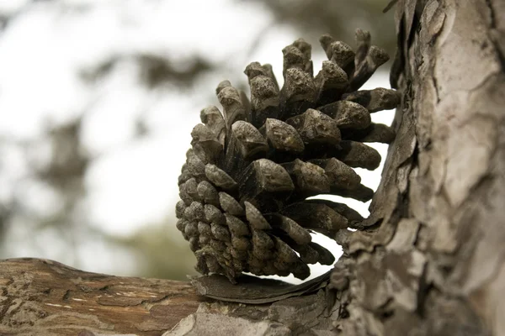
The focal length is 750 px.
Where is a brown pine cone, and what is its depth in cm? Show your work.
Location: (282, 160)
Endpoints: (204, 271), (368, 34)
Span in the image = √((368 - 204)² + (271 - 34)²) = 288 px
True span ≈ 8.0 cm
Distance from the camera = focal length · true span / span in the image = 750 · 8.0 / 288 = 20.8 cm
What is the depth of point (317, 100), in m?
0.216
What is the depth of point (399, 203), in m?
0.185
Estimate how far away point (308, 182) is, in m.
0.199
